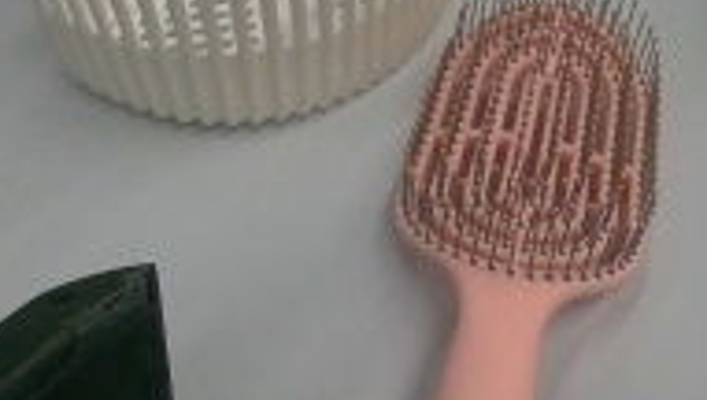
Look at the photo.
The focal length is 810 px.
How far is it from the brush at pixel (531, 168) over to the spot at (460, 257)? Give it in centimetres. Reply in plain English.
4.6 centimeters
What's the length of the vector from the spot at (120, 24) to the spot at (209, 246)? Give it in centimetres. Reply in plain English.
Around 6.4 centimeters, point to point.
How far away does the brush at pixel (531, 168) sit from the point where this was shot? Give it in centimetres. Reply in plain English.
Its depth is about 23.1 centimeters.
Compute the norm of the vector from the spot at (431, 135) to the spot at (597, 331). Give it in centimetres. Reply in plain English.
It comes to 7.9 centimeters.
From the spot at (146, 175), how far is the spot at (305, 61)? Give it in centimetres. Reply in plain English.
The distance is about 5.7 centimeters.
How far off is the spot at (431, 135) from whoever took this picture? Give it in centimetres. Reply in plain English.
Somewhere near 24.6 centimeters.
